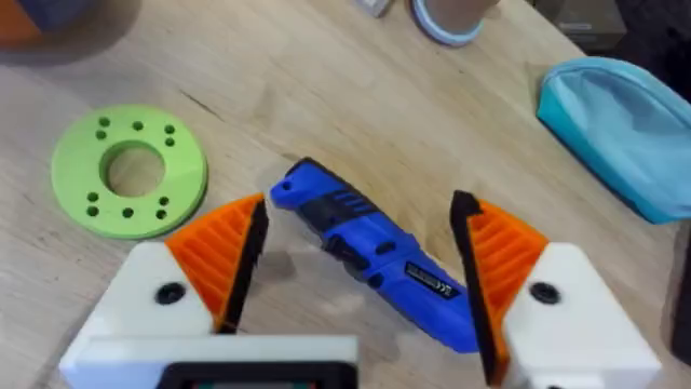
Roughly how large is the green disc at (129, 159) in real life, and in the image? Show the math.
Real size ≈ 8.7 cm
Endpoints: (129, 105), (129, 238)
Apparent size = 238 − 105 = 133 px
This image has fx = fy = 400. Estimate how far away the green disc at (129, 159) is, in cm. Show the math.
Distance from the camera = focal length × real size / apparent size = 400 × 8.7 / 133 = 26.2 cm
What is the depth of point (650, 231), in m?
0.449
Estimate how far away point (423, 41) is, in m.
0.381
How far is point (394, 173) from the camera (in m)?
0.344
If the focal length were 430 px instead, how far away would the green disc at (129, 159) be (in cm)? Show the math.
Distance from the camera = focal length × real size / apparent size = 430 × 8.7 / 133 = 28.1 cm
